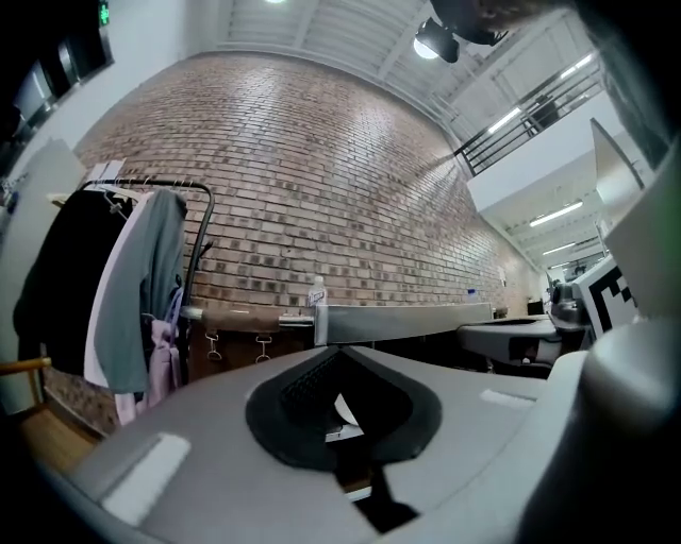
* **point (461, 273) observed depth:** 137.8 cm
* **lens-to-point (365, 309) distance:** 34.8 cm
* **spatial distance point (365, 309) to point (254, 321):** 23.0 cm
* **point (195, 304) → point (324, 162) length:** 117.8 cm
